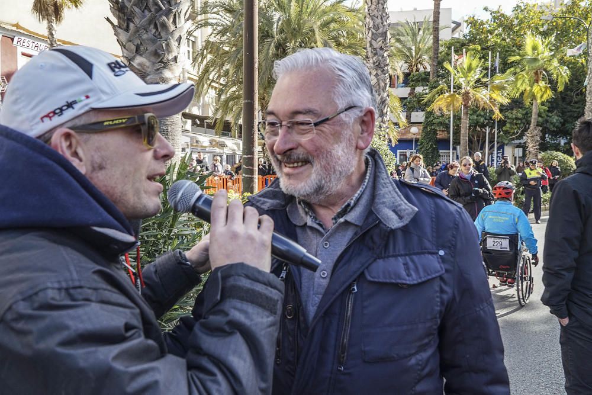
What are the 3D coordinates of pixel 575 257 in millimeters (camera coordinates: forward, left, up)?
(3232, -1780, -384)

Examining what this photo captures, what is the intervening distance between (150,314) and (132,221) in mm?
452

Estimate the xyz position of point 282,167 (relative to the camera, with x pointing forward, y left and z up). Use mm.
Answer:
(2139, 59, 125)

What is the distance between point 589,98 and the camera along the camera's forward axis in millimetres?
16422

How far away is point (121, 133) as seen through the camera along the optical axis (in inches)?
55.8

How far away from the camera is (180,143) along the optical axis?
20.2 ft

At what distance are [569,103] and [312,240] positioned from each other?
4035cm

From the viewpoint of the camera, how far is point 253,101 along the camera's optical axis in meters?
7.45

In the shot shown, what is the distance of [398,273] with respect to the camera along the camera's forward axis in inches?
71.4

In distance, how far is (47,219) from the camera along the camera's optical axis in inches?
45.2

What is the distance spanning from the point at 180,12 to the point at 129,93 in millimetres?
4954

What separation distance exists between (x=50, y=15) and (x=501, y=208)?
55.2 feet

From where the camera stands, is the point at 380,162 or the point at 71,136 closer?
the point at 71,136

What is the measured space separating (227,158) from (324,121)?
1399 inches

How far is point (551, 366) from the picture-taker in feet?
16.9

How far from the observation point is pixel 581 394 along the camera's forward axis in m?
3.06

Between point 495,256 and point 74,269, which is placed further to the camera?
point 495,256

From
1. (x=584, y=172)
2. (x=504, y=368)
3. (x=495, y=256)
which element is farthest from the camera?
(x=495, y=256)

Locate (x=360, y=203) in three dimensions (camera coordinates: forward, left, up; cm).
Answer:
(207, -26, -2)

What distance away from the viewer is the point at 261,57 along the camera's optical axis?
18250 mm

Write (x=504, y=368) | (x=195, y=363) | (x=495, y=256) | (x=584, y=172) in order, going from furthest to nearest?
(x=495, y=256)
(x=584, y=172)
(x=504, y=368)
(x=195, y=363)

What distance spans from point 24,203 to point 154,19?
16.4 feet

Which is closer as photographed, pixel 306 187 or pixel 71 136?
pixel 71 136
